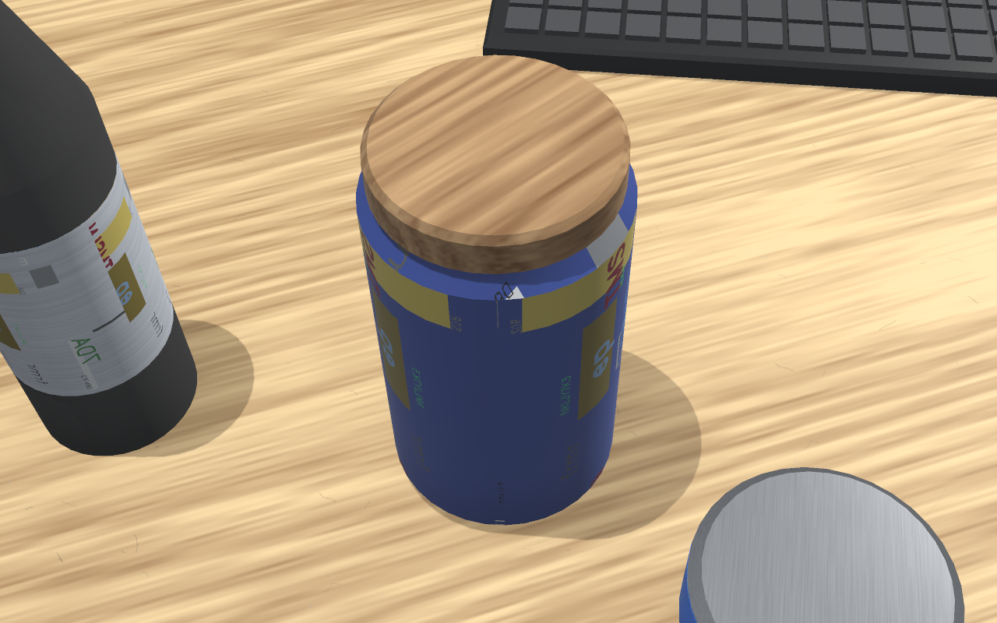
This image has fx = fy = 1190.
**Question:** Need the closer of the jar at x=498, y=279 and pixel x=547, y=578 to the camera.
**Answer:** jar at x=498, y=279

**Question:** Who is nearer to the camera, pixel x=782, y=551 or pixel x=742, y=438?
**Answer:** pixel x=782, y=551

**Question:** What's the distance to pixel x=795, y=29 from the camera position in mm? Digits only.
**Answer:** 558

**Question:** Check whether pixel x=892, y=49 lies at a greater depth than pixel x=380, y=414.
**Answer:** yes

**Question:** What is the depth value of pixel x=309, y=491 in mm? Digits only.
**Answer:** 431

